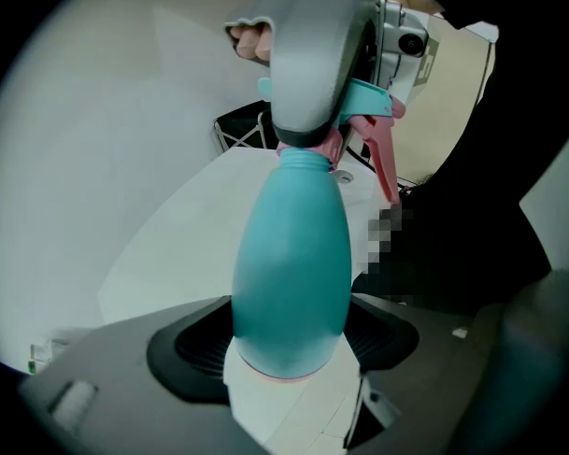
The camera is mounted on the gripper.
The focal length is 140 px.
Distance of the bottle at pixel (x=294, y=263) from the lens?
Depth: 5.8 cm.

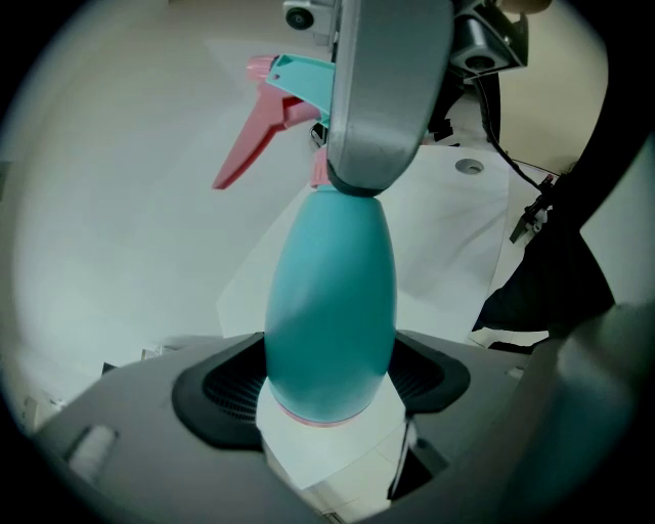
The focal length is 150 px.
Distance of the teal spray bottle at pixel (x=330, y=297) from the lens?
Depth: 5.8 cm.

